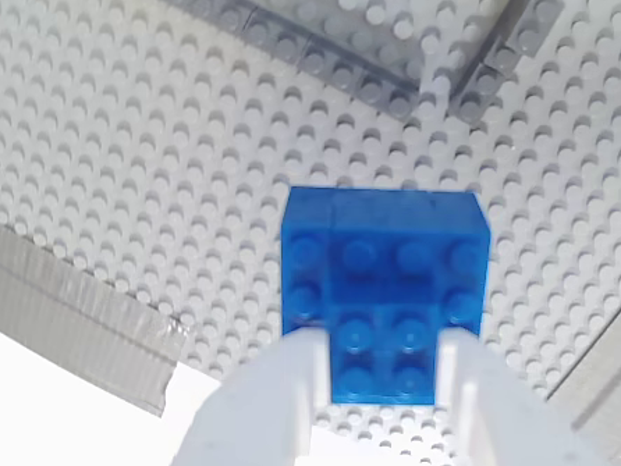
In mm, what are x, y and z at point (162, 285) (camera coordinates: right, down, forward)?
(-48, 17, 240)

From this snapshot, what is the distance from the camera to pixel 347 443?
0.26 meters

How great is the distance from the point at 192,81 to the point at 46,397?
14.7cm

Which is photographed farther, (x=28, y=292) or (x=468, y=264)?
(x=28, y=292)

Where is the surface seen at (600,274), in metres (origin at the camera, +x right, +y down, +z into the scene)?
(0.087, 0.013, 0.216)

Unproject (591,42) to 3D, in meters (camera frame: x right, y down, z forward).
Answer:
(0.074, -0.050, 0.186)

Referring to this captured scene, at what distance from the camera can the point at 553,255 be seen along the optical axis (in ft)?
0.71

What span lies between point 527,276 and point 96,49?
0.14m

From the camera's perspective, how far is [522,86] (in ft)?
0.64

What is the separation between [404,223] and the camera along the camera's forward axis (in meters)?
0.12

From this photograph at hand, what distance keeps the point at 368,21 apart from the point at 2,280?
157 millimetres

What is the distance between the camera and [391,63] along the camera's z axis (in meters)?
0.19

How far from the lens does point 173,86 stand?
20.6cm

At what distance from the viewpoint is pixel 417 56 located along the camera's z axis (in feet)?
0.63

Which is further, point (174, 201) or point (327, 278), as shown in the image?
point (174, 201)

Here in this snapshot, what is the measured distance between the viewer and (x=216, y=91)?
20.6 cm

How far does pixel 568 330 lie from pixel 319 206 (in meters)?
0.13

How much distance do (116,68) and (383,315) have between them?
12.5cm

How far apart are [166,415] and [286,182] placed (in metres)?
0.11

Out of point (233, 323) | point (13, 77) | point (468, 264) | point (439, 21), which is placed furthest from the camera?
point (233, 323)

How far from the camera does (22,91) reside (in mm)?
214

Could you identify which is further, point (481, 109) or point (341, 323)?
point (481, 109)

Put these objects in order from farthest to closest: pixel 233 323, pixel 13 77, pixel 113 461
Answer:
pixel 113 461 > pixel 233 323 > pixel 13 77
